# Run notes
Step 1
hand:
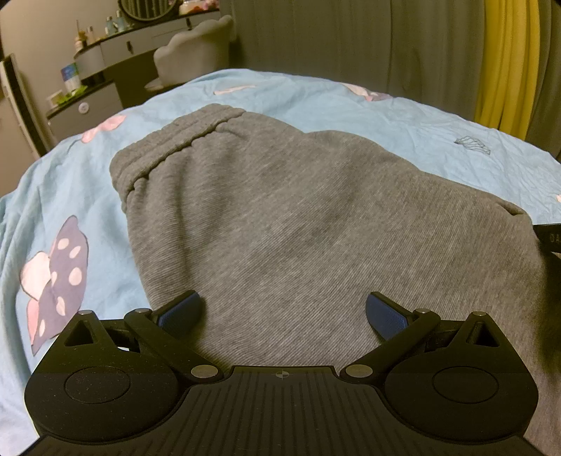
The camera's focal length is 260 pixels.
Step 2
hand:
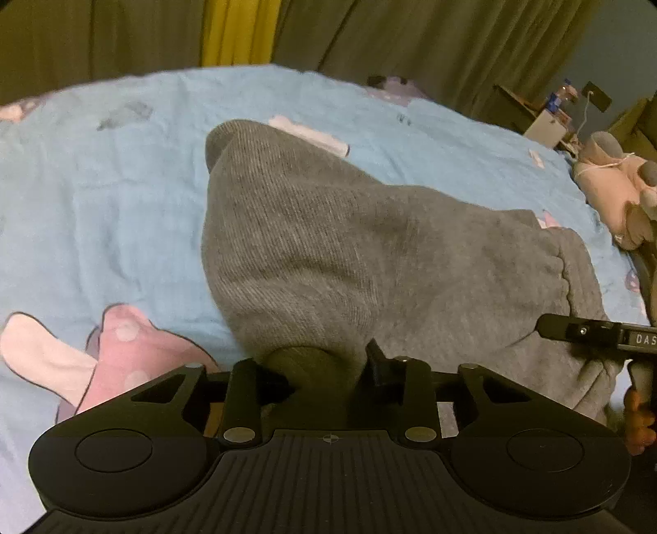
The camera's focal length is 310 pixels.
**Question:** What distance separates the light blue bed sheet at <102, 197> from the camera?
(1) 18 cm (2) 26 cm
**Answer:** (1) 18 cm

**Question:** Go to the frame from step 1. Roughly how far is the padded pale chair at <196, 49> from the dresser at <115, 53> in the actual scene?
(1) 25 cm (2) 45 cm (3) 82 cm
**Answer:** (2) 45 cm

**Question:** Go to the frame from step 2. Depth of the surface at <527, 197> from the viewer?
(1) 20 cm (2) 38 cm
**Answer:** (2) 38 cm

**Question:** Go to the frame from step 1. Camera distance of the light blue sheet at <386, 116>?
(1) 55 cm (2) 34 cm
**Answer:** (2) 34 cm

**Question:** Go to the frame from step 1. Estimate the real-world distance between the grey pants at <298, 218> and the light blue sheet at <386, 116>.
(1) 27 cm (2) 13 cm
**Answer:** (1) 27 cm

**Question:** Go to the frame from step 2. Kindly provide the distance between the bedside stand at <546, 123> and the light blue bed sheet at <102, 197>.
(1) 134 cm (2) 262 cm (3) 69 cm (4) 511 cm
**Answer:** (1) 134 cm

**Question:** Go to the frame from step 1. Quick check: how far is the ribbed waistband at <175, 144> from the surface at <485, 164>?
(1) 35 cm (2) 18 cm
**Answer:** (1) 35 cm

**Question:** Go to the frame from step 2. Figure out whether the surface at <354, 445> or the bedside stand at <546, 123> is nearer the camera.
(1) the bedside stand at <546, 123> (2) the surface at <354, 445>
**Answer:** (2) the surface at <354, 445>

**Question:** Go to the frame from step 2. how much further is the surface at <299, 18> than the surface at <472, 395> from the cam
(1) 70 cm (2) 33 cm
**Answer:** (1) 70 cm

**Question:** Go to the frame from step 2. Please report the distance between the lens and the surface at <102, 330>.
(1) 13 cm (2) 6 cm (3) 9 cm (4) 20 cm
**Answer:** (1) 13 cm

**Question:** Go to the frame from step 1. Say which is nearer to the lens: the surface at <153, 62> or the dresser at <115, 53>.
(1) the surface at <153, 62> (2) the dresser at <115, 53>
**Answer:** (2) the dresser at <115, 53>

